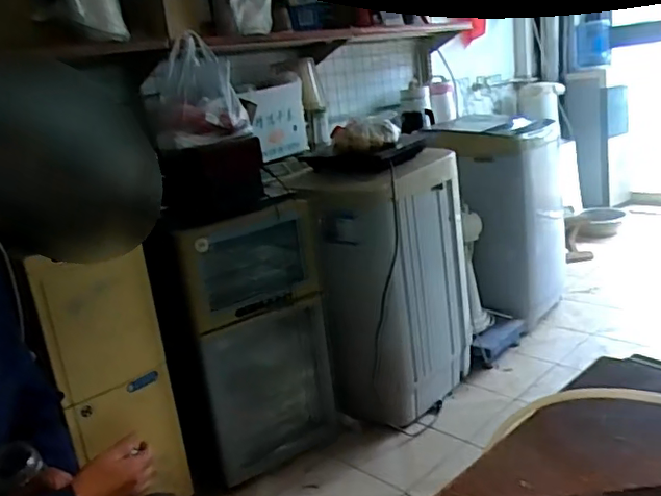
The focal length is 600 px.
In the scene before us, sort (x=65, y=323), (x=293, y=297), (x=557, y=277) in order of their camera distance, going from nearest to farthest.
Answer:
(x=65, y=323)
(x=293, y=297)
(x=557, y=277)

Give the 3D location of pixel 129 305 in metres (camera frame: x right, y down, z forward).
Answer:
(-0.444, 0.128, 1.317)

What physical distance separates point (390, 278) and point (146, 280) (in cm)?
68.2

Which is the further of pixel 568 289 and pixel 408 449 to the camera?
pixel 568 289

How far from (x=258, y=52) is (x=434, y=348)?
1.23 meters

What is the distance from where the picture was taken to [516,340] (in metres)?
2.25

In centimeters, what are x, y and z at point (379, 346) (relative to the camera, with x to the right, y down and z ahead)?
(13.9, 27.9, 171.0)

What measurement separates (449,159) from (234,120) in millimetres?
710

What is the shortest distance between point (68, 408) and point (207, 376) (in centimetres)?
36.4

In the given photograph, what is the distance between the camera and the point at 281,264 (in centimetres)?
183.8

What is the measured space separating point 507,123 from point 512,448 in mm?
2213

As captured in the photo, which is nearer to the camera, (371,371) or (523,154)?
(371,371)

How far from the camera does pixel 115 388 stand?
51.87 inches

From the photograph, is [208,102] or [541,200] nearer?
[208,102]

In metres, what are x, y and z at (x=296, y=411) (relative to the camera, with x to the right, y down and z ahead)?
(-0.101, 0.477, 1.756)

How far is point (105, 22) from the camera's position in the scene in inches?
61.88

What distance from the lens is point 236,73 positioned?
84.42 inches

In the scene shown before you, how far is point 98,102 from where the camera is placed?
5.784 ft

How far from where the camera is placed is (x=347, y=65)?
2.76 metres

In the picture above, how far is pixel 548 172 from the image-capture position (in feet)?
8.08

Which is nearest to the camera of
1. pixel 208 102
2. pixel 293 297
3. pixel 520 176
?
pixel 208 102

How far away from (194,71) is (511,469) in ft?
4.12

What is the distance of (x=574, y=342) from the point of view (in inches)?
88.17
